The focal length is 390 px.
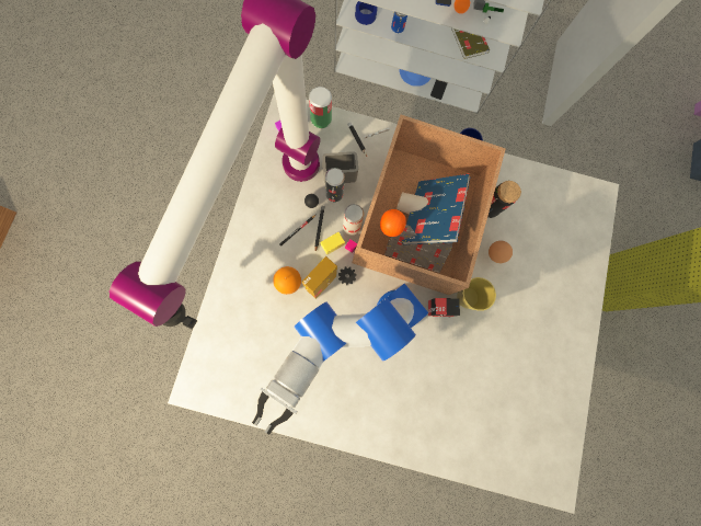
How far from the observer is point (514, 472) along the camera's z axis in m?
1.072

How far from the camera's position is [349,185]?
3.951 feet

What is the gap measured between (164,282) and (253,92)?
1.186 ft

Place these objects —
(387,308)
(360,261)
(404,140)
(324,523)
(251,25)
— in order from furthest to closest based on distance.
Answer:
(324,523), (404,140), (360,261), (387,308), (251,25)

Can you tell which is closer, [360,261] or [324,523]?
[360,261]

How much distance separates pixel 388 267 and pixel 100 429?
1745 millimetres

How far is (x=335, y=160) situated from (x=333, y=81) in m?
1.383

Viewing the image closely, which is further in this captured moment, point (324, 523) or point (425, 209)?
point (324, 523)

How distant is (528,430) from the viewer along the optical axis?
43.11 inches

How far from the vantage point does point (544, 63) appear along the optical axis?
241.8cm

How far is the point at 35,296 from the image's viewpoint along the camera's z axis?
78.88 inches

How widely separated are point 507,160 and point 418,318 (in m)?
0.626

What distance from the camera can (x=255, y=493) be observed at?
1.883 meters

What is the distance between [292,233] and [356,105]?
4.679 ft

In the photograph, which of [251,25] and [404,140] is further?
[404,140]

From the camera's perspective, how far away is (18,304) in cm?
199.2

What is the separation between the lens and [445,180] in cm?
114.6

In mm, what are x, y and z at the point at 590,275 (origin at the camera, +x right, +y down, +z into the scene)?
(726, 38, 1189)

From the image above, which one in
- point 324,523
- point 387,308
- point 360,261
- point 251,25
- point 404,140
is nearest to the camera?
point 251,25

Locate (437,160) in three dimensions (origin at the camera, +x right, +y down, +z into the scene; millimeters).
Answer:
(270, -317, 1219)

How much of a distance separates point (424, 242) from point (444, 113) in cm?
153.7

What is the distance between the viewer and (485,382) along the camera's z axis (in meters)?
1.113

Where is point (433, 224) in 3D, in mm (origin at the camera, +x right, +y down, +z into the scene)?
(226, -106, 1076)
